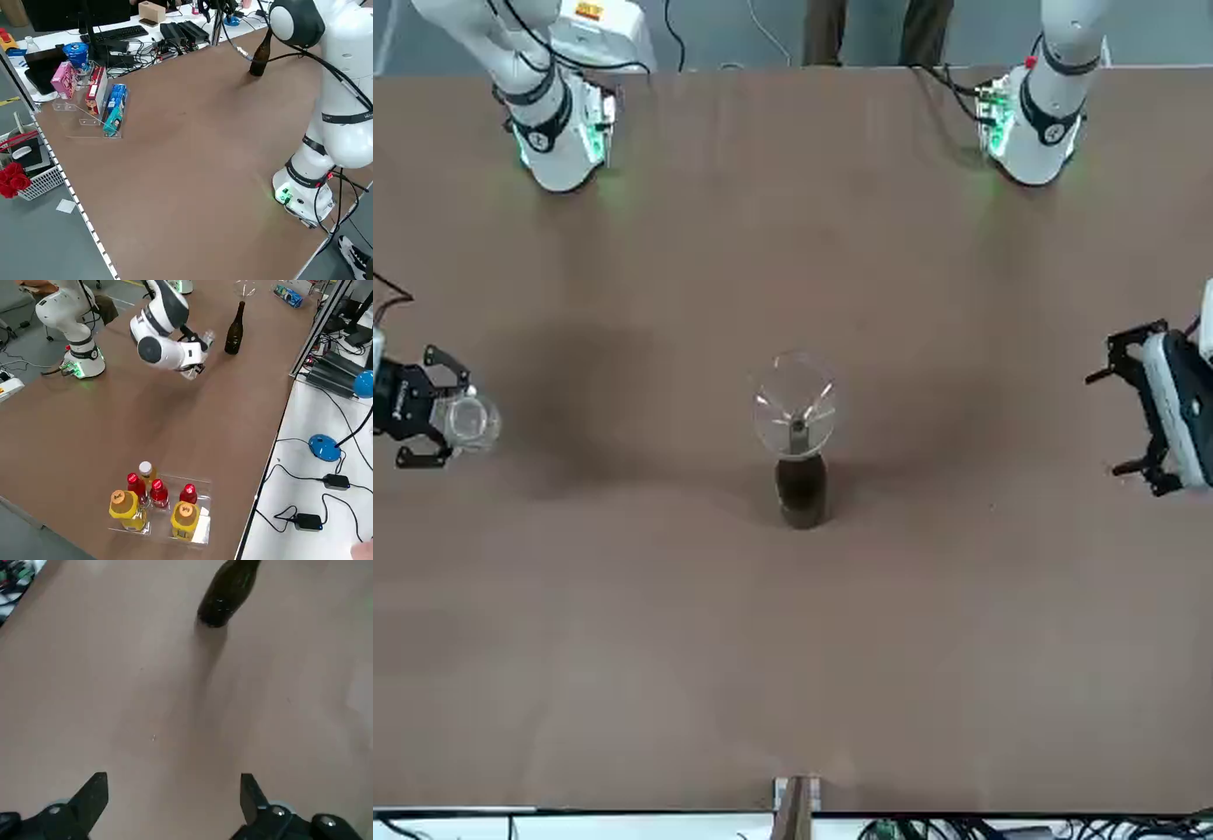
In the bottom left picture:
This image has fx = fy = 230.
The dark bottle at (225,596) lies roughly forty-three centimetres from the fingertips.
